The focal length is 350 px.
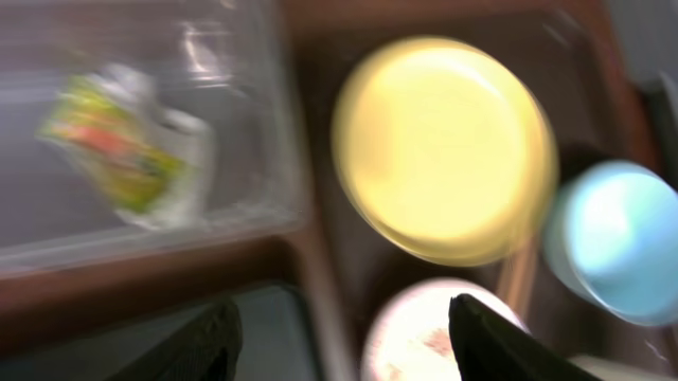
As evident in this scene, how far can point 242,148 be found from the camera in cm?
27.3

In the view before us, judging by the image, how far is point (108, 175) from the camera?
22.8 centimetres

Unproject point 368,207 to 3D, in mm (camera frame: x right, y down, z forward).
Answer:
(21, 13, 270)

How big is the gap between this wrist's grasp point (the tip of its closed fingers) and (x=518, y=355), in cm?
4.7

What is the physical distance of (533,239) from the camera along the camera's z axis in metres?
0.306

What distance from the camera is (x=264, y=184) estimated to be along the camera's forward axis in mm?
270

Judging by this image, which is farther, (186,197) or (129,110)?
(129,110)

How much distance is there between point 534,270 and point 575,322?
0.060m

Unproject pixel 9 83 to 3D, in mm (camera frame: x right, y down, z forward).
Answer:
(-243, -79, 250)

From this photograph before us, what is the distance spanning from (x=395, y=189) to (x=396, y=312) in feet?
0.318

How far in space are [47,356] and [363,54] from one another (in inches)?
12.88

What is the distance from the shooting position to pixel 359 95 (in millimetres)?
287

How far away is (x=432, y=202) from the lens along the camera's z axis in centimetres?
29.3

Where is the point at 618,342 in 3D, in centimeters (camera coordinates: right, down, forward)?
(25.0, 13.7, 30.8)

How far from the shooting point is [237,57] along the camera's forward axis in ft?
0.928

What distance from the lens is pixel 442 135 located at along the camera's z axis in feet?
0.993

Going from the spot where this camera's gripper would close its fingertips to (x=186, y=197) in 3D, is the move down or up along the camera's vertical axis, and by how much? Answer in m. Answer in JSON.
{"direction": "up", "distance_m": 0.030}

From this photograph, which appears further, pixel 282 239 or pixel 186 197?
pixel 282 239

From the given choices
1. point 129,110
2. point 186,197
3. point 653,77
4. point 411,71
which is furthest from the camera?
point 653,77

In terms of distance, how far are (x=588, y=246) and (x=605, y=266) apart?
0.024 meters

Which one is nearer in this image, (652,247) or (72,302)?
(72,302)

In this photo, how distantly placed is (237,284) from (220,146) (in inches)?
4.23

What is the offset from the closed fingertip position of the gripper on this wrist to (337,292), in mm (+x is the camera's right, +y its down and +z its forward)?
(-2, 46, 176)

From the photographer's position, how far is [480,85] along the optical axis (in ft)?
1.001

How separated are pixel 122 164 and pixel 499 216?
0.295 m

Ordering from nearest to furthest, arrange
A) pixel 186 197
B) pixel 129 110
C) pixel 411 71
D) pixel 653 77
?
pixel 186 197
pixel 129 110
pixel 411 71
pixel 653 77

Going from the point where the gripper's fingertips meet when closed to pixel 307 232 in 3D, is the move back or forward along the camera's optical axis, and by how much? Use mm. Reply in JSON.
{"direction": "forward", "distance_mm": 179}
